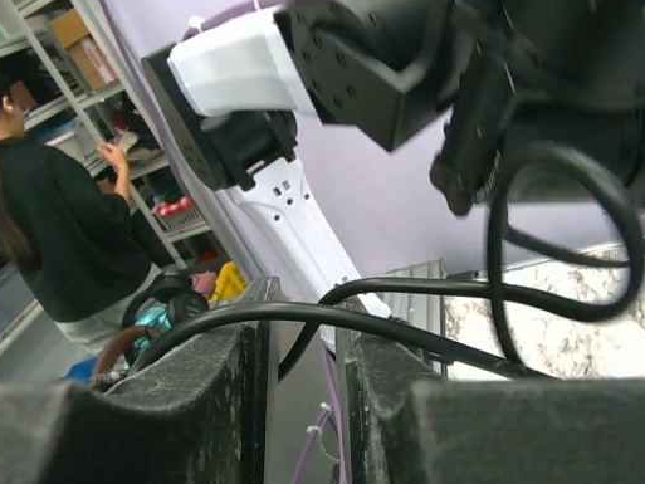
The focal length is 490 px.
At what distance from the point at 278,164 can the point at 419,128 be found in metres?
0.245

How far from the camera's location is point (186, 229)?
8.555ft

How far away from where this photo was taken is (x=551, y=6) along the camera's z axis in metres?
0.127

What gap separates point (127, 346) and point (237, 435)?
0.820m

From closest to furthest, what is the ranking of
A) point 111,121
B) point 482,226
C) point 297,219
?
point 297,219, point 482,226, point 111,121

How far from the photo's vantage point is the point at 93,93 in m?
2.318

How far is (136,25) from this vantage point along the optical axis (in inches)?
25.30

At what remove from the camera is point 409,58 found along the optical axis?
18.1 centimetres

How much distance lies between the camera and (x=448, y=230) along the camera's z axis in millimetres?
758

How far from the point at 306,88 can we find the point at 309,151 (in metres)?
0.491

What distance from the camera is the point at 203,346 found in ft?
0.315

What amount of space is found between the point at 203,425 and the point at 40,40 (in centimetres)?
277.5

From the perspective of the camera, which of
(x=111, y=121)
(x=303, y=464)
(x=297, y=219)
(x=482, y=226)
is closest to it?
(x=297, y=219)

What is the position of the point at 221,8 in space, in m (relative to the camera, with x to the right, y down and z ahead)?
(-0.126, -0.293, 0.610)

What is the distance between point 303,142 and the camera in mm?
714

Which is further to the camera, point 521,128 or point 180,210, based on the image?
point 180,210

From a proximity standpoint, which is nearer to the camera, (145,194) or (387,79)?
(387,79)

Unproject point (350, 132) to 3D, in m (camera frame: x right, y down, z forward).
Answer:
(0.039, -0.154, 0.692)

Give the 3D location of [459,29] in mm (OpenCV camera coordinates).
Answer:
(46, -72, 164)

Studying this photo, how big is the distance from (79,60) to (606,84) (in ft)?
8.077

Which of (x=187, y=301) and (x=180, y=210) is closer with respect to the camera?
(x=187, y=301)

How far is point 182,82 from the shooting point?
1.200 ft

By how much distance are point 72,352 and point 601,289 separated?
2.557 m
